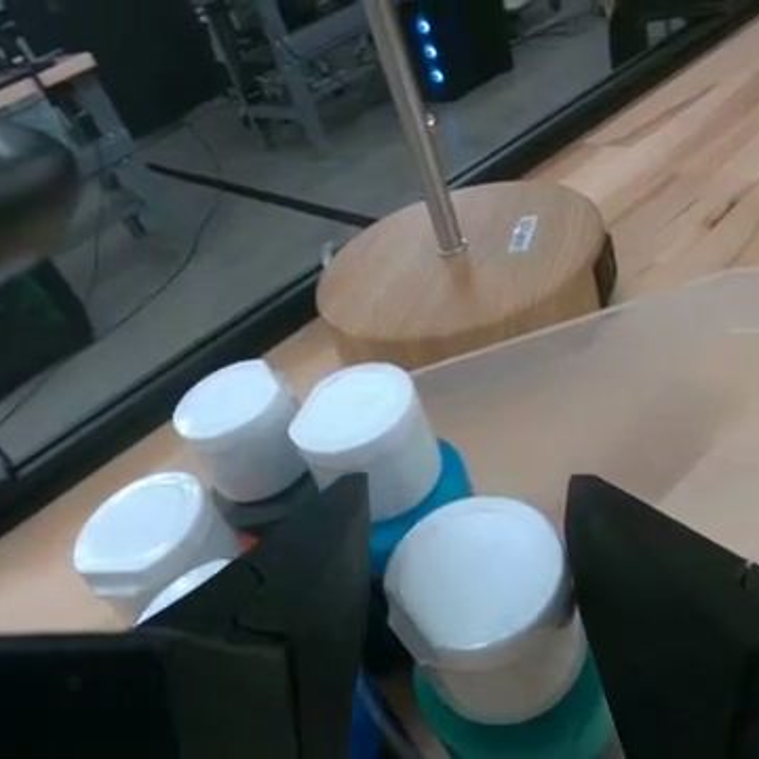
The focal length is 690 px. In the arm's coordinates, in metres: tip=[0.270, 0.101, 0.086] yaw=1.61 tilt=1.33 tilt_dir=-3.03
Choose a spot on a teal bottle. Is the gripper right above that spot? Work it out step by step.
Teal bottle: at (481, 612)
Going straight down, the gripper lands at: (487, 505)
Offset right in the image ~ -0.002 m
Offset up in the image ~ -0.020 m
Image right, in the arm's axes = (cos(yaw), sin(yaw)) = (cos(1.61), sin(1.61)) = (-0.039, 0.999)
Image up, in the arm's axes = (-sin(yaw), cos(yaw)) = (-0.999, -0.039)
Move = offset right * image right + offset up * image up = -0.002 * (-0.039, 0.999) + (-0.020) * (-0.999, -0.039) = (0.020, -0.001) m
New position = tip + move = (0.270, 0.101) + (0.020, -0.001) = (0.290, 0.100) m
Distance to move = sqrt(0.020**2 + (-0.001)**2) = 0.02002 m
Lined up (within 0.02 m)? 0.02002 >= 0.02, so no
